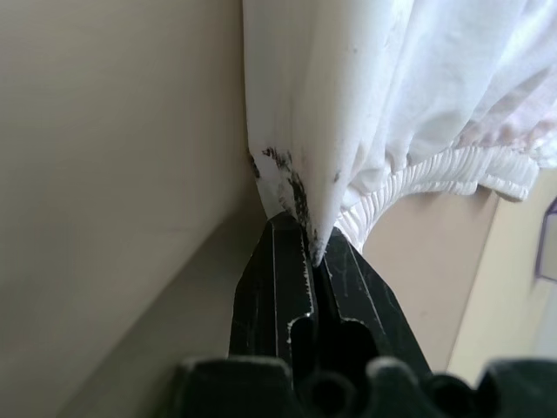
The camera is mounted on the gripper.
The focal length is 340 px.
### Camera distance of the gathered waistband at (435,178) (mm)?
Approximately 143mm.

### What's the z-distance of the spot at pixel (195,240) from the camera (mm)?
Approximately 83mm.

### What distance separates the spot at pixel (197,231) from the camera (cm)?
Approximately 8.3cm.

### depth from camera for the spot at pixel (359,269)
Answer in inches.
Approximately 2.6in.

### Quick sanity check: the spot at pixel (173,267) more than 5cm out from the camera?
Yes.

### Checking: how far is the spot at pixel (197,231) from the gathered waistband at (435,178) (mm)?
Approximately 106mm.

